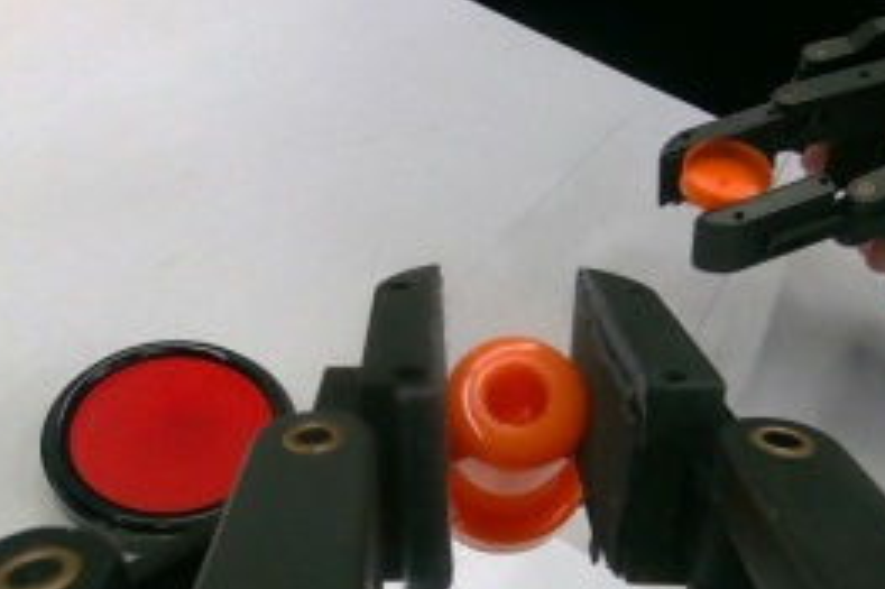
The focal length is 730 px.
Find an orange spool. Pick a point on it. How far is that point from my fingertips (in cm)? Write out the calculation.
Where the fingertips would meet: pixel (490, 369), depth ≈ 10.8 cm
Orange spool: pixel (513, 385), depth ≈ 10.2 cm
Ahead = object depth - fingertip depth = 10.2 - 10.8 = -0.6 cm
Right of the fingertips ≈ 0.3 cm
Down from the fingertips ≈ 0.2 cm
Total distance = √(ahead² + right² + down²) = √((-0.6)² + 0.3² + 0.2²) = 0.7 cm
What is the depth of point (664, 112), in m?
0.441
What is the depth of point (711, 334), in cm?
31.3
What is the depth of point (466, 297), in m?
0.292
